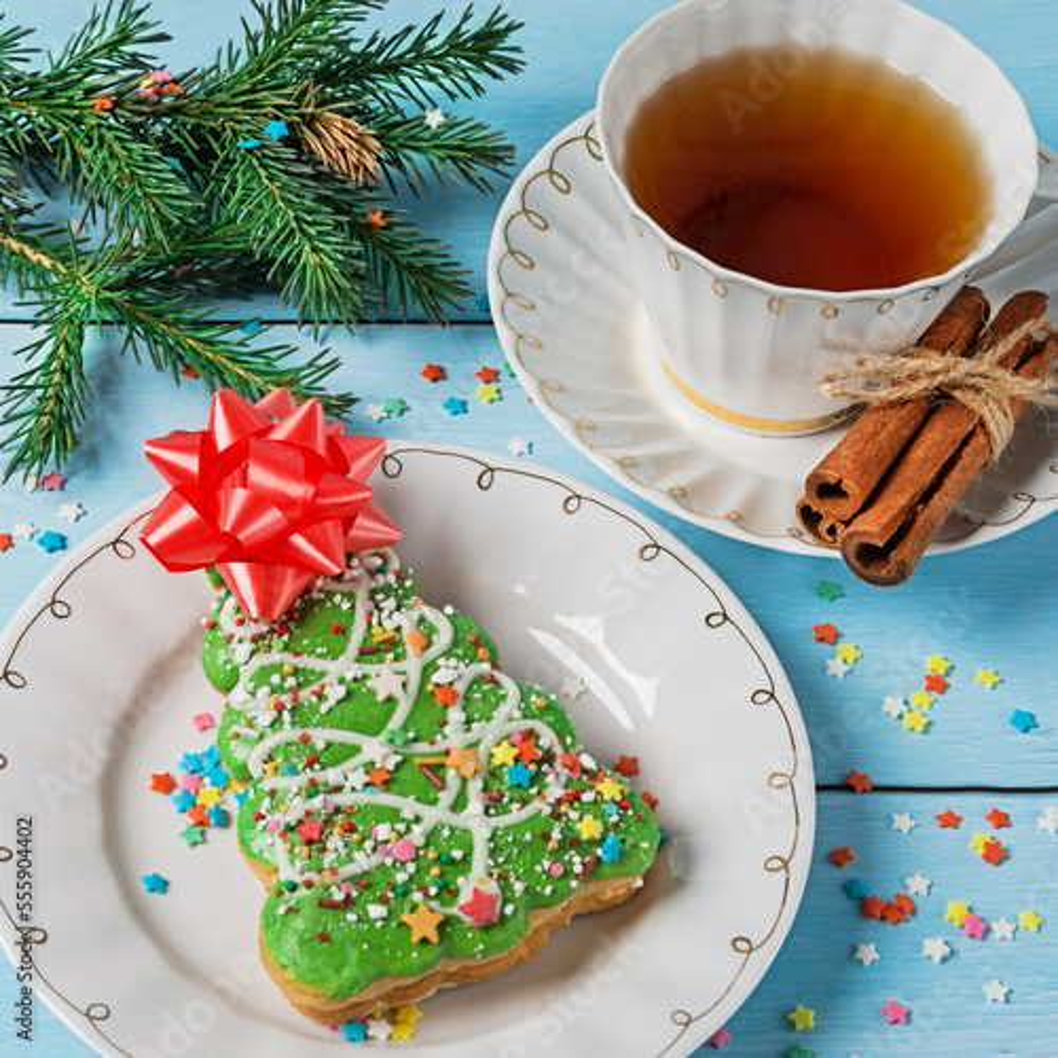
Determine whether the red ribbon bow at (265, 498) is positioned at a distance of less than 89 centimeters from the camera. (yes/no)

yes

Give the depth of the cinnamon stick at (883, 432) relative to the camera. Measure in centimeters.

I'd estimate 47.2 centimeters.

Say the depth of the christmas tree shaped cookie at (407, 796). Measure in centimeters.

45.6 centimeters, roughly.

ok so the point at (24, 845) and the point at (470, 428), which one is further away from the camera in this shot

That would be the point at (470, 428).

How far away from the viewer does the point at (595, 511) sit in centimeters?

Its depth is about 49.8 centimeters.

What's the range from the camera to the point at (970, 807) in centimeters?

About 49.5 centimeters.

